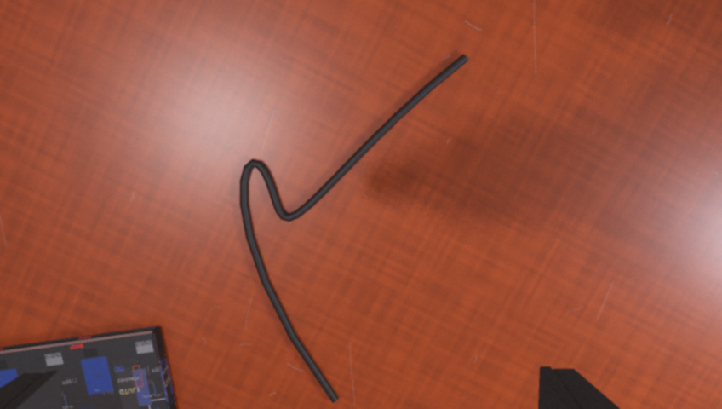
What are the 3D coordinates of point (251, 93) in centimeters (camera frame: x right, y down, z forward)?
(-6.2, -6.3, 35.0)

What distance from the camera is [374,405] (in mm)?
388

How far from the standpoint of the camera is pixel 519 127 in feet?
1.18

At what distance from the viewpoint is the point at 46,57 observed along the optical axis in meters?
0.34

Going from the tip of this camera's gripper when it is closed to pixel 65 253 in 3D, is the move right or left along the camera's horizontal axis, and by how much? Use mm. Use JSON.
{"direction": "left", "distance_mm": 162}

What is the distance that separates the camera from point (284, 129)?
35.5cm

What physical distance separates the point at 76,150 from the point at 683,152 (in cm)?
35.2

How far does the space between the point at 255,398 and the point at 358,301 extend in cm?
8.9

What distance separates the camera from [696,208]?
0.37 m

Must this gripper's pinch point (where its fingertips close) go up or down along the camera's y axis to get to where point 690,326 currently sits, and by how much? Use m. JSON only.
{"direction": "down", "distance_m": 0.040}

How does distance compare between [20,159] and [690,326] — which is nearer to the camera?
[20,159]

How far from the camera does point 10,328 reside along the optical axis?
371mm

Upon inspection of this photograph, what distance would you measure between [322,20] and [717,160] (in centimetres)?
24.5

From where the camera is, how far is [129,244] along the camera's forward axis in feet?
1.19

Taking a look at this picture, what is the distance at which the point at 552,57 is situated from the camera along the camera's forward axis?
353 millimetres

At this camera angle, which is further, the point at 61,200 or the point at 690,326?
the point at 690,326

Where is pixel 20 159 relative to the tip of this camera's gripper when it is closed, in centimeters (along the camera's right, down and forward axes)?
(-18.2, -6.1, 23.8)

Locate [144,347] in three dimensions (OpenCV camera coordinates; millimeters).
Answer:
(-127, 83, 363)

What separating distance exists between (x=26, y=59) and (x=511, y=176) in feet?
0.92

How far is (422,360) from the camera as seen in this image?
38.4cm

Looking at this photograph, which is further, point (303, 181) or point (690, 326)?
point (690, 326)

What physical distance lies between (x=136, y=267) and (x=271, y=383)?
0.11 meters

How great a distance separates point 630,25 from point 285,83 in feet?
0.65

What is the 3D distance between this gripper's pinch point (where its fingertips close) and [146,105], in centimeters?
27.5

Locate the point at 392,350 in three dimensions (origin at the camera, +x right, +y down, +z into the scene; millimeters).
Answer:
(19, 90, 382)
